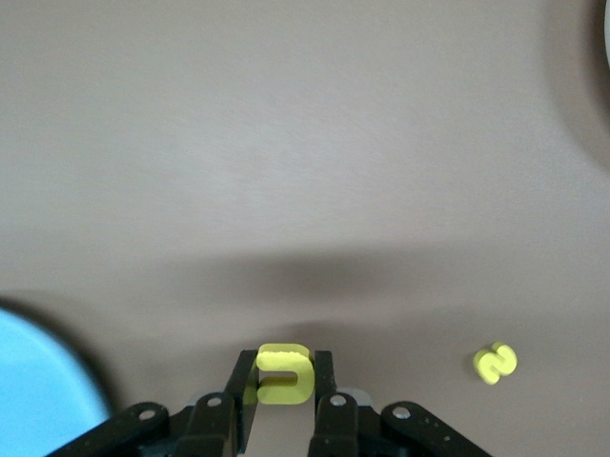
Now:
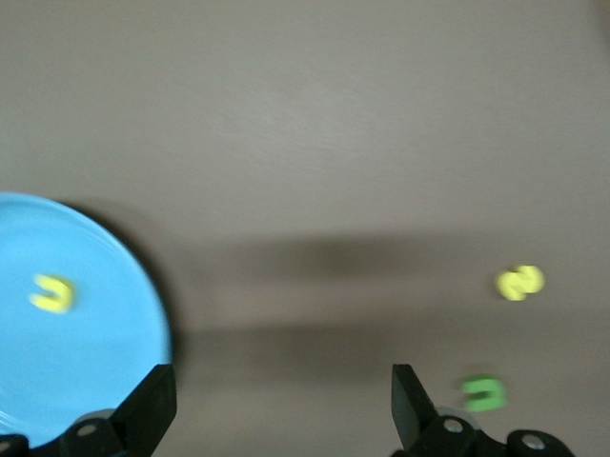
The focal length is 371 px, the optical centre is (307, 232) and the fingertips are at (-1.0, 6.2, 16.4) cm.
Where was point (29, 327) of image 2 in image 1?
out of view
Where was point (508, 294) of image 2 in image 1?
[485, 377]
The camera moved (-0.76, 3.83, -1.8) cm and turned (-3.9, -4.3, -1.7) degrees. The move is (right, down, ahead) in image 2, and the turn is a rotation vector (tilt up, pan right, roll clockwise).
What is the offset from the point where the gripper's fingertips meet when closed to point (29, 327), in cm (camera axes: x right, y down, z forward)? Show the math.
In image 1: out of view, so can't triangulate
Depth by eye ≈ 26.5 cm
Right of the camera ≈ -20.2 cm
Down from the camera ≈ 6.9 cm
From the fingertips = (right, down, depth) - fingertips = (-20.2, 6.9, 26.5) - (-1.0, 6.2, 16.4) = (-19.2, 0.7, 10.1) cm
Between the fingers? no
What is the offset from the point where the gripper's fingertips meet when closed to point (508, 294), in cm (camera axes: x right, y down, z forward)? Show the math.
In image 1: (485, 377)
Lens distortion: small
Without the rotation = (485, 377) rotated by (3.9, 4.3, 1.7) degrees = (511, 359)
Disparity in y = 359 - 294 = 65 px
Pixels from centre = 359 - 232 = 127 px
Depth = (focal length · move down - pixels from centre · move ahead) / disparity = (371 · 3.83 - 127 · (-1.8)) / 65 = (1420.93 - (-228.6)) / 65 = 1649.53 / 65 = 25.4 cm
Right of the camera = (x - centre x) · depth / focal length = (508 - 307) · 25.4 / 371 = 13.8 cm
Down from the camera = (y - centre y) · depth / focal length = (294 - 232) · 25.4 / 371 = 4.2 cm
From the fingertips = (right, down, depth) - fingertips = (13.8, 4.2, 25.4) - (-1.0, 6.2, 16.4) = (14.8, -2.0, 9.0) cm
Between the fingers? no
